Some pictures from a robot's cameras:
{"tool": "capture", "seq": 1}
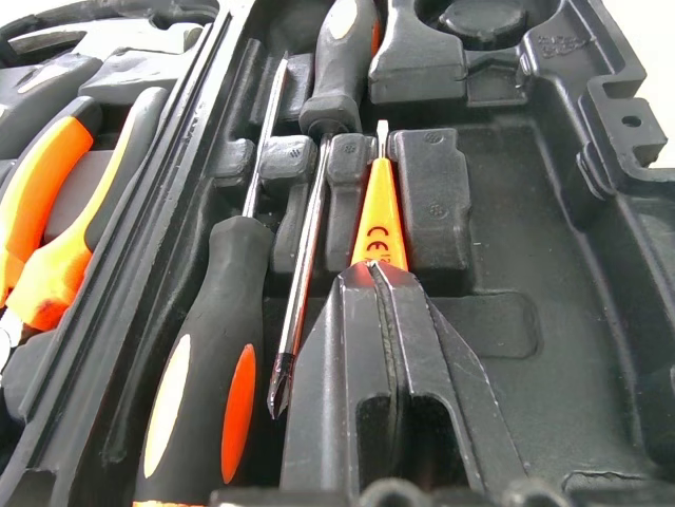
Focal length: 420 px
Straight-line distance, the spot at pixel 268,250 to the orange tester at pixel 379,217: 3.3cm.
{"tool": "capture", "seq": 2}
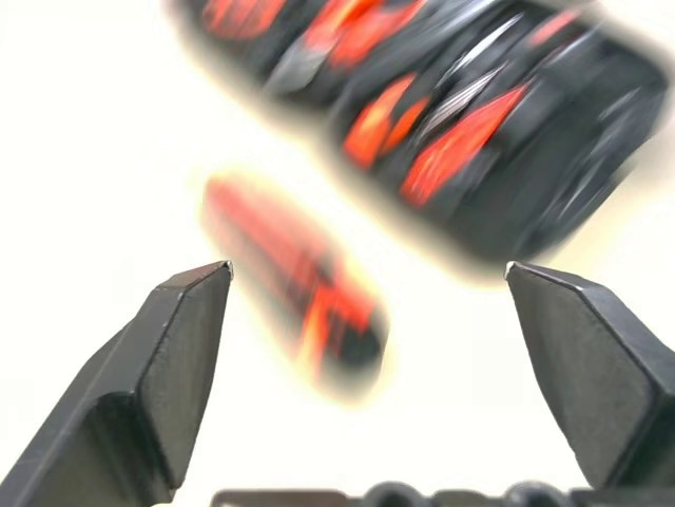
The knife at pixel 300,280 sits 18.4cm from the camera.
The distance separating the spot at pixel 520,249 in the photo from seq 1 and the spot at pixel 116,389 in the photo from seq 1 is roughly 11.2cm.
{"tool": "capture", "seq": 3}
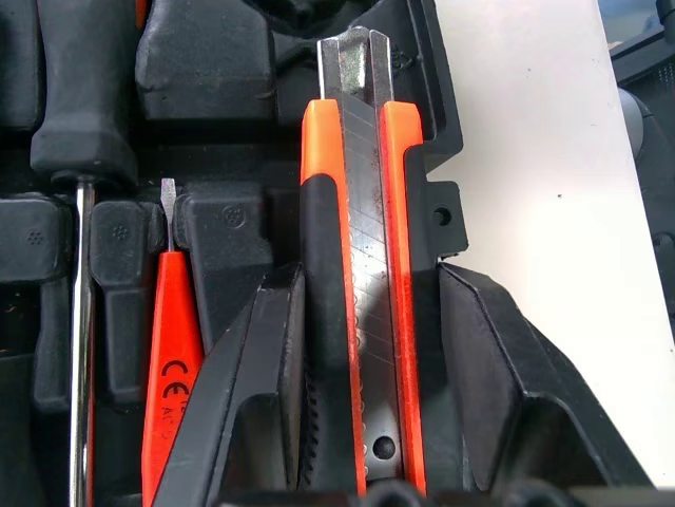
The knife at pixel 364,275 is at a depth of 9.1cm.
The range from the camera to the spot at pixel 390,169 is 9.4cm.
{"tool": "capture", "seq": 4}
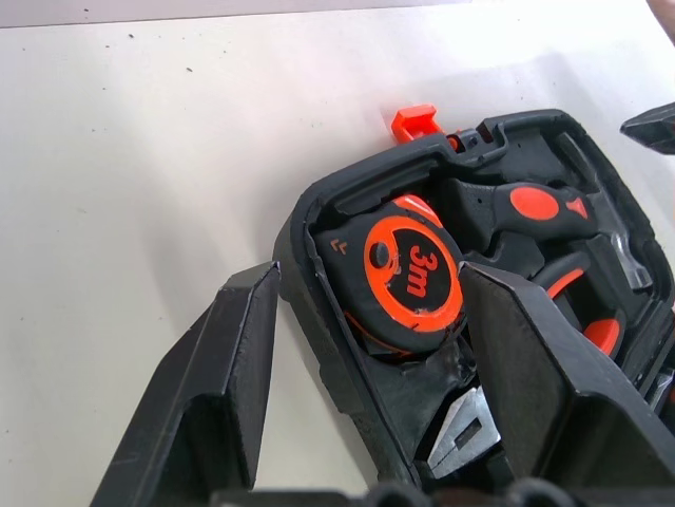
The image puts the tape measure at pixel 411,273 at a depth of 15.4cm.
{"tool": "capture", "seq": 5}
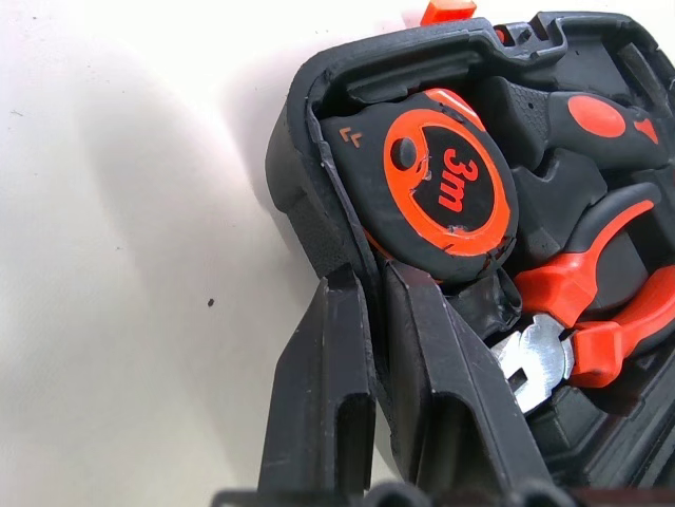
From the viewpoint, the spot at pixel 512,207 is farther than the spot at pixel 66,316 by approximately 3.2cm.
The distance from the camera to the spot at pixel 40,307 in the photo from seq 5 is 9.3cm.
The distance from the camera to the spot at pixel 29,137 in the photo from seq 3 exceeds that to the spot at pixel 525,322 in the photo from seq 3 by 3.4cm.
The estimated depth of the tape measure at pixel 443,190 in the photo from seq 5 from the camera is 11.5cm.
